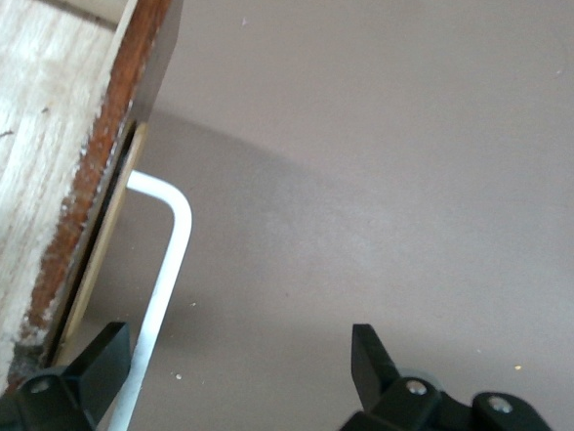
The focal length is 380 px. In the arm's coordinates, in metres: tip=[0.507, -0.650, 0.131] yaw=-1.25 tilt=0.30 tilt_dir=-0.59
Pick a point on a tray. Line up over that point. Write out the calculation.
Tray: at (19, 157)
Spot straight below the gripper: (211, 296)
Offset right in the image ≈ -0.096 m
Offset up in the image ≈ 0.083 m
Image right, in the arm's axes = (cos(yaw), sin(yaw)) = (cos(-1.25), sin(-1.25)) = (0.315, -0.949)
Image up, in the arm's axes = (-sin(yaw), cos(yaw)) = (0.949, 0.315)
Move = offset right × image right + offset up × image up = -0.096 × (0.315, -0.949) + 0.083 × (0.949, 0.315) = (0.049, 0.117) m
Target = tip + move = (0.507, -0.650) + (0.049, 0.117) = (0.556, -0.533) m
Length of the move = √(0.049² + 0.117²) = 0.127 m
Lined up before moving (within 0.02 m)? 0.127 ≥ 0.02, so no
